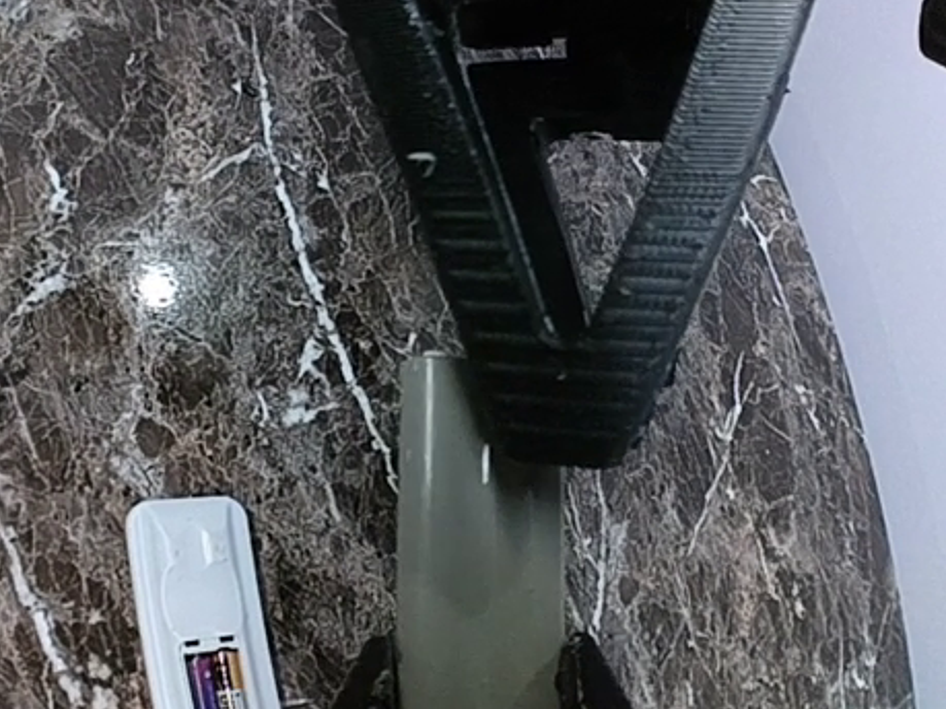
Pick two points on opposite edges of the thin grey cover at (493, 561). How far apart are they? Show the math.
True size ≈ 2.3 cm
Opposite edges: (396, 561), (563, 561)
Size in pixels = 563 - 396 = 167 px
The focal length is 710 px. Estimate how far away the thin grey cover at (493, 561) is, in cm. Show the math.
Distance from the camera = focal length · true size / size in pixels = 710 · 2.3 / 167 = 9.8 cm
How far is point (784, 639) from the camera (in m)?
0.415
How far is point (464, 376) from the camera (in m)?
0.097
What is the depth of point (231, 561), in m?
0.245
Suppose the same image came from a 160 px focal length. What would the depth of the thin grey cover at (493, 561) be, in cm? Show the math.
Distance from the camera = focal length · true size / size in pixels = 160 · 2.3 / 167 = 2.2 cm
